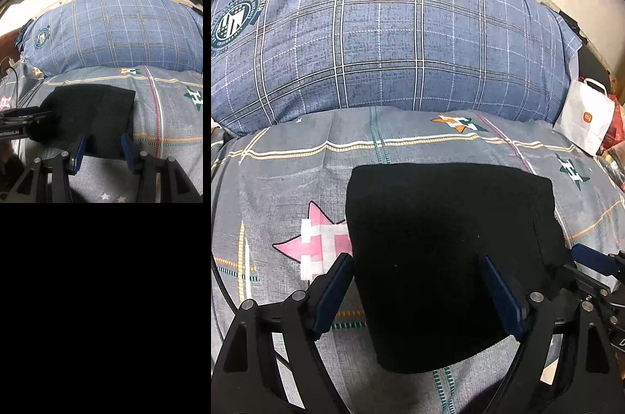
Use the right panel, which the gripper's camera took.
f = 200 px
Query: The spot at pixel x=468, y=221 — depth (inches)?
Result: 5.6
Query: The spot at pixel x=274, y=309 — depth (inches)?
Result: 2.4
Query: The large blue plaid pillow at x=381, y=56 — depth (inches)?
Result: 11.3
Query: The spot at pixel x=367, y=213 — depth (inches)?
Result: 5.4
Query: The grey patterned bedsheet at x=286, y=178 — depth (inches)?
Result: 7.8
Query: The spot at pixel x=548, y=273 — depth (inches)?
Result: 5.2
